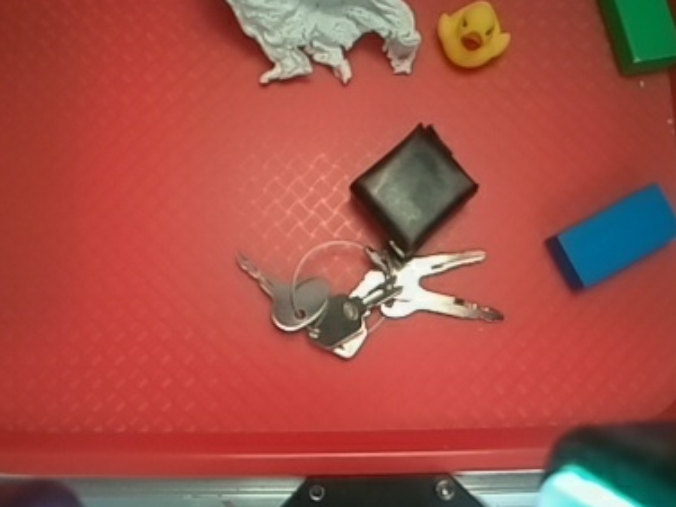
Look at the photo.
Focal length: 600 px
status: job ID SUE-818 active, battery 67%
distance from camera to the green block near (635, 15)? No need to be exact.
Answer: ~31 cm.
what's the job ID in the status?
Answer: SUE-818
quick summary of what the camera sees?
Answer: A red tray holding a bunch of keys, a small dark leather-like item, a rubber duck, two blocks and a crumpled pale object, with gripper parts at the bottom edge.
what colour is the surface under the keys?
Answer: The surface under the keys is red.
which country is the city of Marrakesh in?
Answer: Morocco
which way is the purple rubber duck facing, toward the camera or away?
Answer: The duck is yellow, not purple; it faces the camera.
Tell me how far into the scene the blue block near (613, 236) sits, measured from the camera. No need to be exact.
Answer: ~29 cm.
